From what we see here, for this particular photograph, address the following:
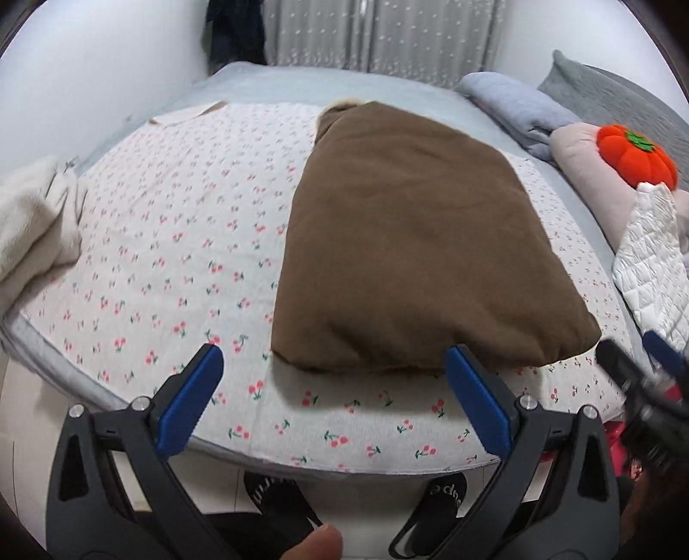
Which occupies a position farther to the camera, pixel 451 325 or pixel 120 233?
pixel 120 233

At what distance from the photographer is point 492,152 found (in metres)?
0.269

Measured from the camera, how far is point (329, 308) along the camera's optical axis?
168 millimetres

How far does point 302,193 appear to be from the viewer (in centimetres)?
23.7

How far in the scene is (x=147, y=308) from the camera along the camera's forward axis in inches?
8.76

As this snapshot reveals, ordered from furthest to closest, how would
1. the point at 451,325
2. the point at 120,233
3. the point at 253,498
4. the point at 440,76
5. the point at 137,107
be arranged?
1. the point at 440,76
2. the point at 137,107
3. the point at 253,498
4. the point at 120,233
5. the point at 451,325

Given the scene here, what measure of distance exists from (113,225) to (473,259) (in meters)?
0.454

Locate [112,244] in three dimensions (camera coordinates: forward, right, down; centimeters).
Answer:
(26.9, -30.5, -4.5)

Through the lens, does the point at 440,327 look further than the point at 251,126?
No

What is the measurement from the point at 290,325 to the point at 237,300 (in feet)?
0.300

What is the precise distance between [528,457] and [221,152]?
1.783ft

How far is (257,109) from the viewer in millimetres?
590

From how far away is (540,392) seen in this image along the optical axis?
18.3cm

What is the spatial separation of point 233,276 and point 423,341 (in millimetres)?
193

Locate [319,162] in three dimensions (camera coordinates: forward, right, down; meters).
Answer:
(0.256, -0.015, -0.118)

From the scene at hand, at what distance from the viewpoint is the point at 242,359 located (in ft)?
0.672

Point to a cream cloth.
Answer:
(30, 224)

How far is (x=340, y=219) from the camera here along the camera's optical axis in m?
0.202

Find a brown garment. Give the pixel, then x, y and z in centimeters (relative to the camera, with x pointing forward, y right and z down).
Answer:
(414, 241), at (19.2, 6.0, -2.7)
